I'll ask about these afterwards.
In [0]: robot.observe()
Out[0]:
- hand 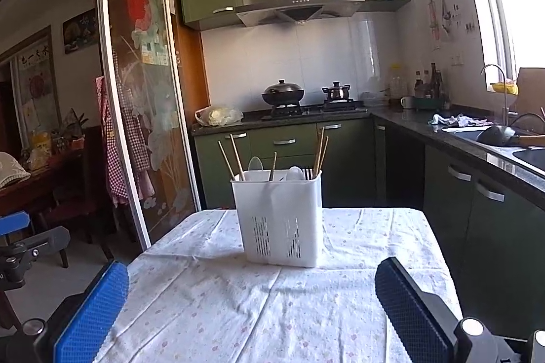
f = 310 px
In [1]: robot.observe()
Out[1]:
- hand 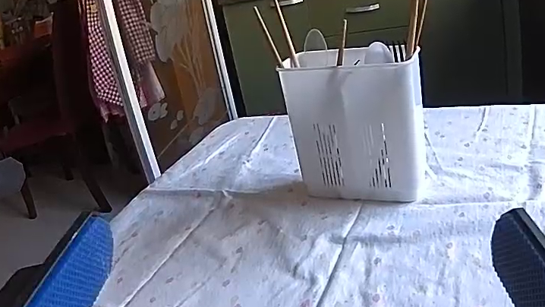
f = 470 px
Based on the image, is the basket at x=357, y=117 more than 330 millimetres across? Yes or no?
no
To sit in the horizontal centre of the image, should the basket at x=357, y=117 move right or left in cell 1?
left
